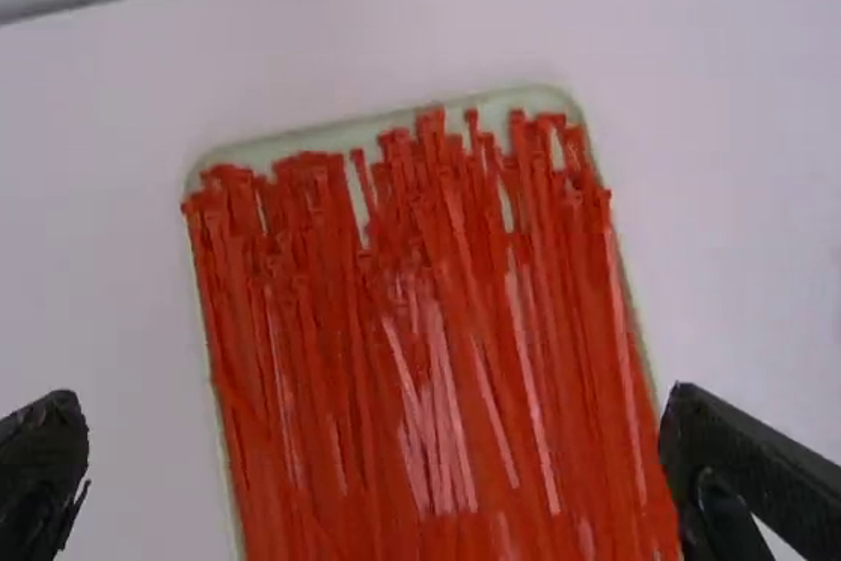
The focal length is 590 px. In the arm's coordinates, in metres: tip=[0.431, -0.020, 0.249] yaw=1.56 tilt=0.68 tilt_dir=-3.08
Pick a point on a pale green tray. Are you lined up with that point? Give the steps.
Pale green tray: pixel (217, 159)
Where the gripper would land if it went straight down: (402, 360)
Offset right in the picture ≈ -0.117 m
Offset up in the picture ≈ 0.128 m
Picture right, in the arm's axes = (cos(yaw), sin(yaw)) = (cos(1.56), sin(1.56)) = (0.011, 1.000)
Picture up, in the arm's axes = (-sin(yaw), cos(yaw)) = (-1.000, 0.011)
Move = offset right × picture right + offset up × picture up = -0.117 × (0.011, 1.000) + 0.128 × (-1.000, 0.011) = (-0.129, -0.116) m
Target = tip + move = (0.431, -0.020) + (-0.129, -0.116) = (0.302, -0.136) m
Length of the move = √((-0.129)² + (-0.116)²) = 0.173 m
Lined up (within 0.02 m)? 0.173 ≥ 0.02, so no
